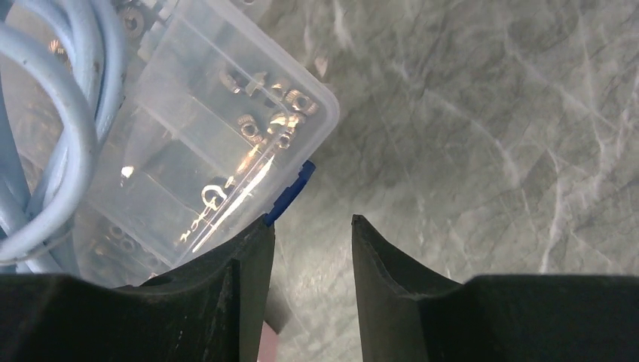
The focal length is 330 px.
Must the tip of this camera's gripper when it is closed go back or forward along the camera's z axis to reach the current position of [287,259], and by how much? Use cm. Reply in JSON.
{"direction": "forward", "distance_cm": 3.6}

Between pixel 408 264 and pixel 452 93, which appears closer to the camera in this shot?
pixel 408 264

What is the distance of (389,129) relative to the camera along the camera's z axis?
6.22 inches

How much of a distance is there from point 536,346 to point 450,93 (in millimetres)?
138

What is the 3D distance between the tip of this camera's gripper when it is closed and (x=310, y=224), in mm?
29

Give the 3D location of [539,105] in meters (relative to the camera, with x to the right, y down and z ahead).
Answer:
(0.097, -0.033, 0.147)

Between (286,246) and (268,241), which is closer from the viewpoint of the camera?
(268,241)

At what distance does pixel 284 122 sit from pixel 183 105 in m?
0.052

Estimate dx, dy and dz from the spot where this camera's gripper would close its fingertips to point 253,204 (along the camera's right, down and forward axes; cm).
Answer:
(-3.3, -0.6, 2.6)

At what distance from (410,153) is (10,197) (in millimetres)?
170

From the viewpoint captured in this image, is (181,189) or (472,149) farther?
(181,189)

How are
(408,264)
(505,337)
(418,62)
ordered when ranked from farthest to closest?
(418,62) > (408,264) > (505,337)

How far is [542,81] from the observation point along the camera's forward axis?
144 millimetres

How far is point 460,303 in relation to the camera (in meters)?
0.036

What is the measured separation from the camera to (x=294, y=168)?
16.8cm

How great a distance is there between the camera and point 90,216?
186mm

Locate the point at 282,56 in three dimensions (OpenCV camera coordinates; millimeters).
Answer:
(-20, -58, 154)

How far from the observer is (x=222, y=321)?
2.81 inches

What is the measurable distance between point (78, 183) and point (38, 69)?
0.128 ft

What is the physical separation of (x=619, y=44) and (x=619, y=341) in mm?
162

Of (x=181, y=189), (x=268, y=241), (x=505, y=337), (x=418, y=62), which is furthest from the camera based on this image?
(x=181, y=189)

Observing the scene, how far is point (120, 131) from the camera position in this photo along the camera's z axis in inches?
6.66

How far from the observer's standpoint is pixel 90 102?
0.408ft

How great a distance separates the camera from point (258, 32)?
0.152m

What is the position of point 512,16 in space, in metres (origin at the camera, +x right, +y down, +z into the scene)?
(0.080, -0.070, 0.139)

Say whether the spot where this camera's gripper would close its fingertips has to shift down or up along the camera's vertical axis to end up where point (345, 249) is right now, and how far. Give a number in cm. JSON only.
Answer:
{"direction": "down", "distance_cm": 1.9}

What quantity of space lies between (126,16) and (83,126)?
0.073 meters
